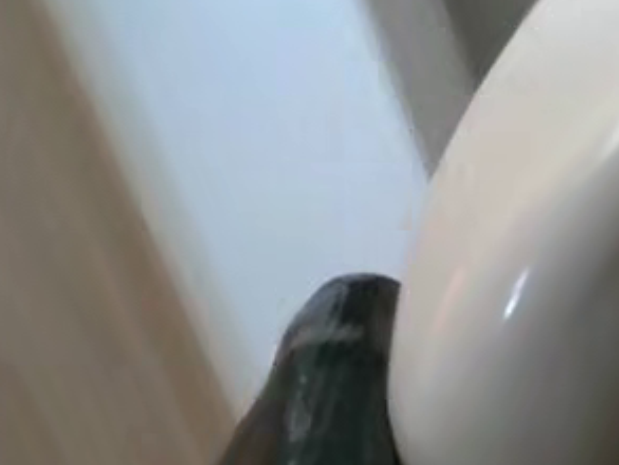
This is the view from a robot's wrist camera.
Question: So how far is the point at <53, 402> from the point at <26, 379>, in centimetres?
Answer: 4.0

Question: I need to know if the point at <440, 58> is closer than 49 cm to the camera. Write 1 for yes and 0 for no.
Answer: 0

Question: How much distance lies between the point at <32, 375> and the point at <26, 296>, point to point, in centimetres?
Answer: 8.7

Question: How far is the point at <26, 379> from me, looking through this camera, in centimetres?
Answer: 96.2

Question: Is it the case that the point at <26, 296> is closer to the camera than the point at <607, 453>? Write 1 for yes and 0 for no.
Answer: 0

